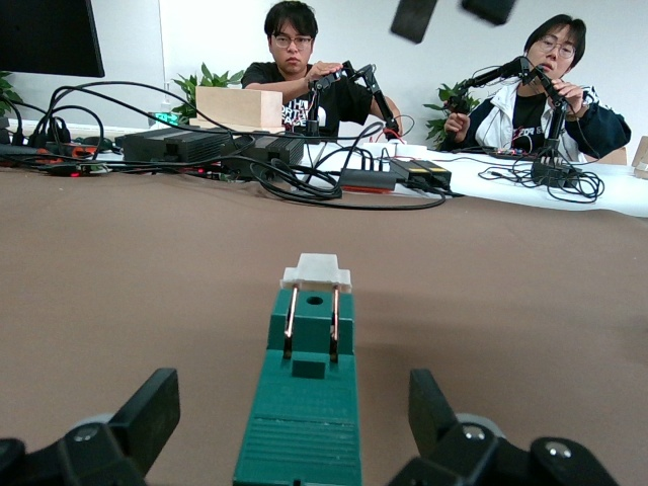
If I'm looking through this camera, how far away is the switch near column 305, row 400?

16 centimeters

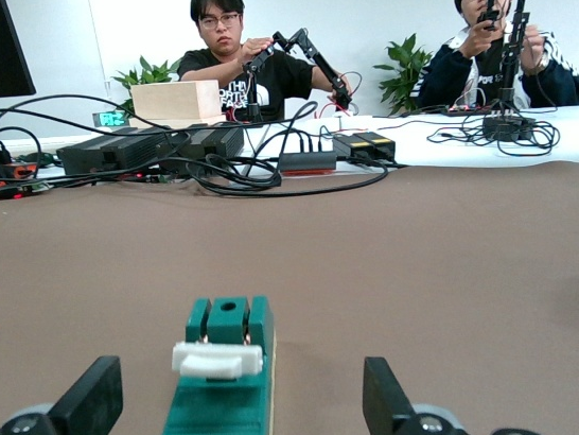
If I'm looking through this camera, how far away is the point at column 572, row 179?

55 centimeters

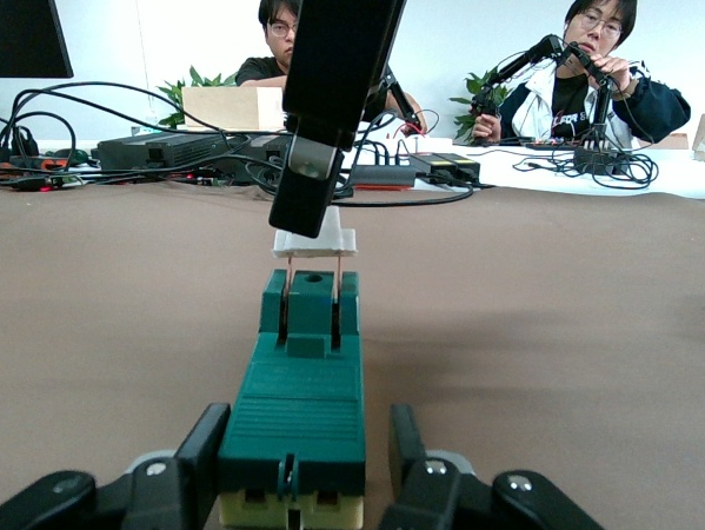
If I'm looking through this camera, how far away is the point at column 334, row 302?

20 centimeters

